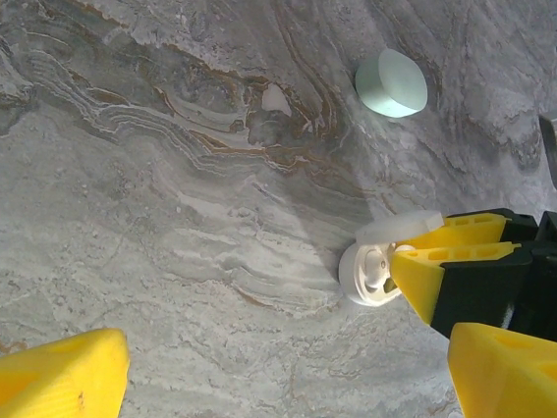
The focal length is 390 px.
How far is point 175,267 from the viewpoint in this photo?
0.175 meters

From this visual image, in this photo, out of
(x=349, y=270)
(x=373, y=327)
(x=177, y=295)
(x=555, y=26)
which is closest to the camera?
(x=177, y=295)

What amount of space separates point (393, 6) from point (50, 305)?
1.065ft

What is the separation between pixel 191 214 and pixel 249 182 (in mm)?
38

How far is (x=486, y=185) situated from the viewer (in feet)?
1.260

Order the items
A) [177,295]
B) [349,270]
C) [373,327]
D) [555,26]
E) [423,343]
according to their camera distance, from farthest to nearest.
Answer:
[555,26], [423,343], [373,327], [349,270], [177,295]

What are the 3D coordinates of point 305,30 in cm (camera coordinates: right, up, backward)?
(1.7, 11.5, -24.7)

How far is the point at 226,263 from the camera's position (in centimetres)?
19.1

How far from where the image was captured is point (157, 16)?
0.184 metres

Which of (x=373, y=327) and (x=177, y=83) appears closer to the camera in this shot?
(x=177, y=83)

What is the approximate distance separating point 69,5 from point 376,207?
0.689 feet

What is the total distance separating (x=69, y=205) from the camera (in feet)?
0.496

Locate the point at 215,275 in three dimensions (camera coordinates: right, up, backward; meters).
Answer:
(-0.030, -0.032, -0.187)

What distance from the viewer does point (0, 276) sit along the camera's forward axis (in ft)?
0.443

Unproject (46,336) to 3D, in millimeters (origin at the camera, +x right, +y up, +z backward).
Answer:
(-85, -47, -141)

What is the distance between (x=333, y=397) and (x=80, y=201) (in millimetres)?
174

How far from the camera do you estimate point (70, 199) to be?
0.496 feet

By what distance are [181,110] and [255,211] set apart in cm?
6.4

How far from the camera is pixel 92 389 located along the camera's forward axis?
0.079 meters

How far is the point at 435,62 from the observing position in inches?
13.81

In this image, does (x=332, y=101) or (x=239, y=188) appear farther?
(x=332, y=101)

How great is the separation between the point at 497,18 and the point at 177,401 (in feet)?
1.763

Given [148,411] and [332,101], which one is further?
[332,101]
